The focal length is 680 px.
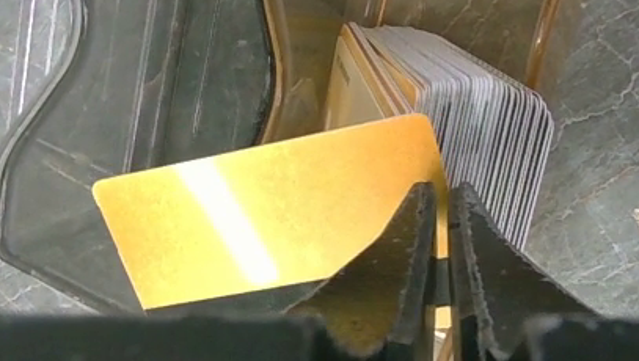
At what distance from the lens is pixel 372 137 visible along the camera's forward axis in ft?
0.494

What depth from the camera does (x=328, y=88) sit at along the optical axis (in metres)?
0.229

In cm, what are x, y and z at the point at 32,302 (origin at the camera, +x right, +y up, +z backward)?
(-13.4, -5.7, -36.2)

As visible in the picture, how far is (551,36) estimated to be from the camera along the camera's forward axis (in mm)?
207

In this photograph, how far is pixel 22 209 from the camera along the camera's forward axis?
1.134ft

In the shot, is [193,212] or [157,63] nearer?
[193,212]

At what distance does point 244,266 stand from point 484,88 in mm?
70

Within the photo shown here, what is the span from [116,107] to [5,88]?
66 millimetres

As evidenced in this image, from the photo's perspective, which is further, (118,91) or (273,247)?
(118,91)

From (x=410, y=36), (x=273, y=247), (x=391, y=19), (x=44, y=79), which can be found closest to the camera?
(x=273, y=247)

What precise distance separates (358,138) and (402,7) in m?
0.092

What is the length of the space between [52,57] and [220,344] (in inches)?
12.17

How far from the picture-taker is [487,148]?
15.4cm

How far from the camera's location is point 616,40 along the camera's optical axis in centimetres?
19.7

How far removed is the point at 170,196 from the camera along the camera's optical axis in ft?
0.559

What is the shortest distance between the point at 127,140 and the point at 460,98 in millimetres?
190

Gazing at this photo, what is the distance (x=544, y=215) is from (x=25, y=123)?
0.784ft

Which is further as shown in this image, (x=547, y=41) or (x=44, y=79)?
(x=44, y=79)

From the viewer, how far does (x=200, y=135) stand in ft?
0.943

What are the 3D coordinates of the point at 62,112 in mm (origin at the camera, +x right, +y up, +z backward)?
(-111, 31, -322)

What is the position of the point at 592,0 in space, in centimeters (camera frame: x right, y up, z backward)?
(8.5, 5.6, -19.8)

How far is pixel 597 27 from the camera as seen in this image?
0.653ft

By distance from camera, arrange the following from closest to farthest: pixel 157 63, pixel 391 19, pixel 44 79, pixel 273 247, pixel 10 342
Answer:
pixel 10 342, pixel 273 247, pixel 391 19, pixel 157 63, pixel 44 79
